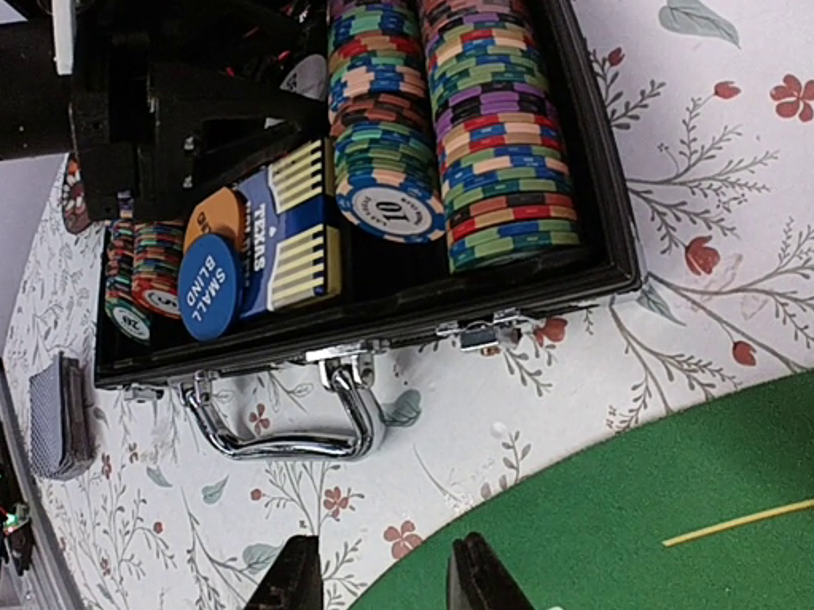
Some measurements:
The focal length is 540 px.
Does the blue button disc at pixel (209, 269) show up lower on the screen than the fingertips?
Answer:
No.
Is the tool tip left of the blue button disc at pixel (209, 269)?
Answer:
No.
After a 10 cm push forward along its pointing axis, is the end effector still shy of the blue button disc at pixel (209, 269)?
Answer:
Yes.
